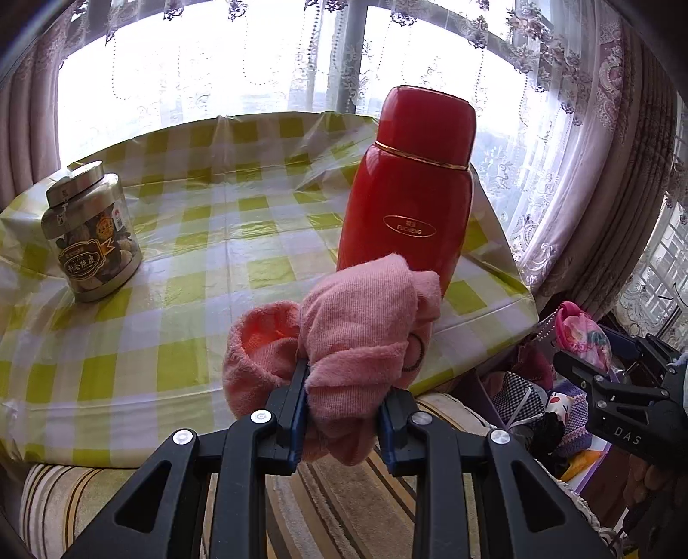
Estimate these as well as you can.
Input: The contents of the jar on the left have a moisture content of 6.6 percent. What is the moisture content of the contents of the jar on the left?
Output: 6.6 percent
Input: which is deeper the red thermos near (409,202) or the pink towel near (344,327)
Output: red thermos
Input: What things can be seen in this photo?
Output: There is a jar, a flask, a cloth held in gripper jaws, a covered table, curtains and a bin of assorted items.
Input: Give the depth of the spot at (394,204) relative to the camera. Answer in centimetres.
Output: 20.7
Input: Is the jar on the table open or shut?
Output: The jar is shut with its lid on.
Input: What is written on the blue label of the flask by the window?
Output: The flask's label isn't blue; it is red with a gold outline.
